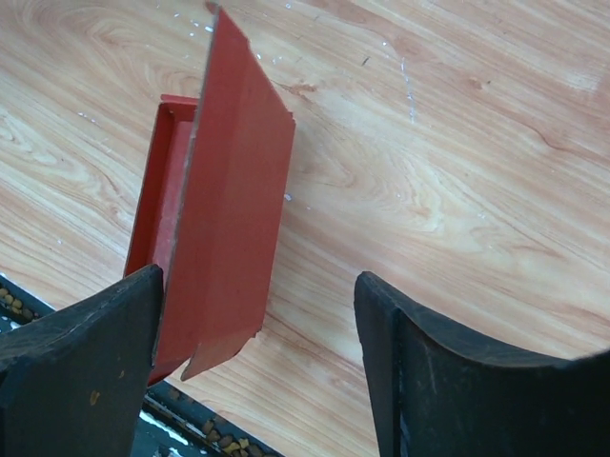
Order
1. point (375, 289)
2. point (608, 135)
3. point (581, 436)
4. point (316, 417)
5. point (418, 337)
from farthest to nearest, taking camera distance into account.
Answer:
point (608, 135) > point (316, 417) > point (375, 289) > point (418, 337) > point (581, 436)

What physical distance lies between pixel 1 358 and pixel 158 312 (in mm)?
77

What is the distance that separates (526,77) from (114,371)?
0.944ft

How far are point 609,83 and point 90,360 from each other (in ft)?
1.068

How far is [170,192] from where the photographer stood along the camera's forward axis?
0.251 metres

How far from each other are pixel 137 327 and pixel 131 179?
0.168 meters

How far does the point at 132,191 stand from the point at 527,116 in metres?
0.258

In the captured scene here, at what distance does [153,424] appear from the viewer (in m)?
0.245

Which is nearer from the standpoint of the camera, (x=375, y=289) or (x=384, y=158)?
(x=375, y=289)

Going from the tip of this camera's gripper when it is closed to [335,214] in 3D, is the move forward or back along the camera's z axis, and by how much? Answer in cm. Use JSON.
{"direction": "forward", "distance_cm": 11.1}

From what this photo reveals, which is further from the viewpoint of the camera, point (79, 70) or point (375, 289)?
point (79, 70)

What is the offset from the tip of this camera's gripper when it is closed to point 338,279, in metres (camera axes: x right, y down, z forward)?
(0.038, 0.014, 0.107)

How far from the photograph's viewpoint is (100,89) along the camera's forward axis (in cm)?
26.4

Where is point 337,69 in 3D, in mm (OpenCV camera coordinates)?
(21, -105, 269)

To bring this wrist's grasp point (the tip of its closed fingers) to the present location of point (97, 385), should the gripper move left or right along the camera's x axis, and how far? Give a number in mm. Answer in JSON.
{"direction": "left", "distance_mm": 31}

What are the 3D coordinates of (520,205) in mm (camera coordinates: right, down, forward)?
(133, -15, 262)

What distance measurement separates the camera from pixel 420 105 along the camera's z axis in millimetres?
267

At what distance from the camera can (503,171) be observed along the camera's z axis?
264 mm

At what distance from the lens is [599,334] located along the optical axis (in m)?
0.255

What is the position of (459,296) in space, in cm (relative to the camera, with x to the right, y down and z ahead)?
(9.3, 4.1, 25.6)

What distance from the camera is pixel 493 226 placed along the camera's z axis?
0.260m

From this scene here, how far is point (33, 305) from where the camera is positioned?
0.827ft

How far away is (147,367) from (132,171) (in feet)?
0.554

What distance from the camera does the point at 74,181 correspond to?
0.258 metres

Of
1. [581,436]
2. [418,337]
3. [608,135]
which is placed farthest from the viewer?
[608,135]

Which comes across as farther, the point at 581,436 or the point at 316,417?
the point at 316,417

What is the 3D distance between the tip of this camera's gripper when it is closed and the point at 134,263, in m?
0.125
